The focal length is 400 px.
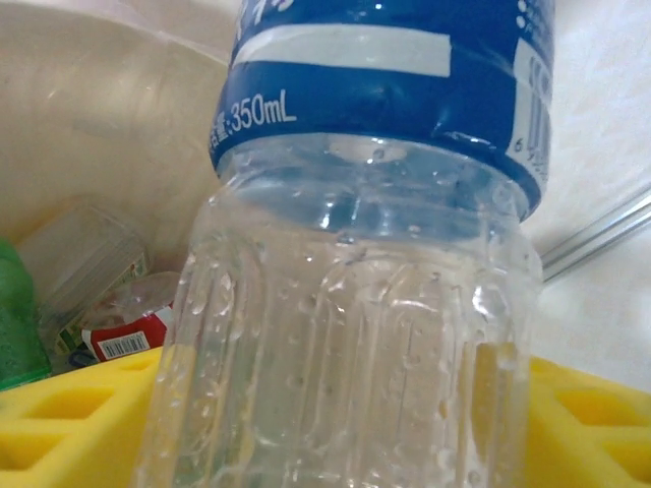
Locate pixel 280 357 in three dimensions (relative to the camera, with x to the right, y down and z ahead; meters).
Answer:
(-0.007, 0.018, 0.063)

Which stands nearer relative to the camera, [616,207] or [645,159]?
[645,159]

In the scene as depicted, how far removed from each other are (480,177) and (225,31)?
0.810 feet

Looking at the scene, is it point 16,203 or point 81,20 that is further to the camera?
point 16,203

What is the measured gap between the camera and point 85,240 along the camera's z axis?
270 mm

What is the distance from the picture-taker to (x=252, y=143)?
0.253ft

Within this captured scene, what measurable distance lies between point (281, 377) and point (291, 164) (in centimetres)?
3.7

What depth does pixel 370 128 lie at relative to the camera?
2.68 inches

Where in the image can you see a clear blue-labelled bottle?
(375, 337)

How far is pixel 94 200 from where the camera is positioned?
27.2 centimetres

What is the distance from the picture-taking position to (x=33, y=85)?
18.8 centimetres

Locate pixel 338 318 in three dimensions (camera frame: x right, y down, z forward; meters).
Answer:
(0.002, 0.012, 0.064)

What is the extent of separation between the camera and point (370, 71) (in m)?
0.07

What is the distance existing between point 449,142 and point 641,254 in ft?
2.04

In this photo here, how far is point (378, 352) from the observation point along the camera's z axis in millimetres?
63

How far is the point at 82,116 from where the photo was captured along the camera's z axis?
0.726 ft

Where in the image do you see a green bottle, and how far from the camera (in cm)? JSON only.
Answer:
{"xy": [15, 310], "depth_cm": 18.6}

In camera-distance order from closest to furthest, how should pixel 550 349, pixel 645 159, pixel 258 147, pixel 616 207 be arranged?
1. pixel 258 147
2. pixel 645 159
3. pixel 616 207
4. pixel 550 349

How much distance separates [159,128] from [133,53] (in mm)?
50
